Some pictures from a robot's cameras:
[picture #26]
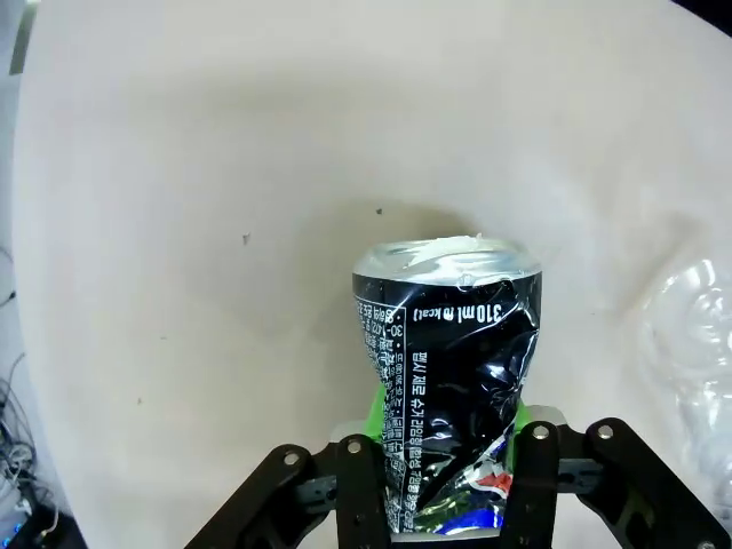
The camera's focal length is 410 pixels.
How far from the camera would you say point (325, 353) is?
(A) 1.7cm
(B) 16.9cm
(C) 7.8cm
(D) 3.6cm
(B) 16.9cm
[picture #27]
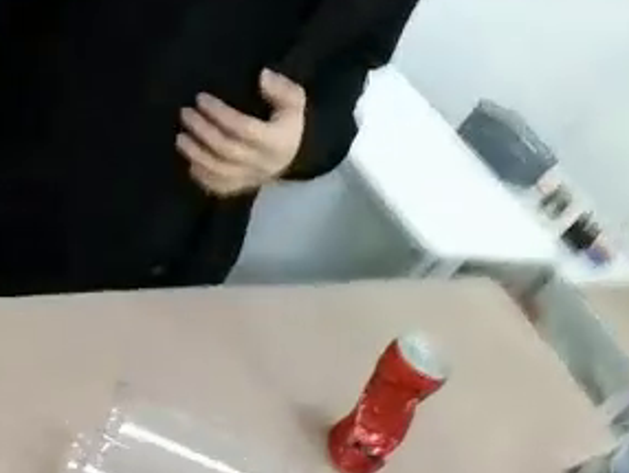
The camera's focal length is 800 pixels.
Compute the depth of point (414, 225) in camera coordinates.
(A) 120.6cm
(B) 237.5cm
(A) 120.6cm
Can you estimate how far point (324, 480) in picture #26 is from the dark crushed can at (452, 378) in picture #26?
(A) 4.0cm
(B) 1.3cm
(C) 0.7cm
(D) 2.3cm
(A) 4.0cm
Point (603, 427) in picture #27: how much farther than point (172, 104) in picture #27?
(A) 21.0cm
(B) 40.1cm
(B) 40.1cm
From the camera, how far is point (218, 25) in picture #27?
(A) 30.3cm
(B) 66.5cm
(B) 66.5cm
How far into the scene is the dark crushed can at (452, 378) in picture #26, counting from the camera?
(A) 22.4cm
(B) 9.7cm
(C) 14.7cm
(B) 9.7cm
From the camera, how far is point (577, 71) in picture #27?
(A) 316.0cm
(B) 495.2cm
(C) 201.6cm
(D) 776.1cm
(A) 316.0cm
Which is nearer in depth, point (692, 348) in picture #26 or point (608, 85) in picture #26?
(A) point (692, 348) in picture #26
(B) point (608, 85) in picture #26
(B) point (608, 85) in picture #26
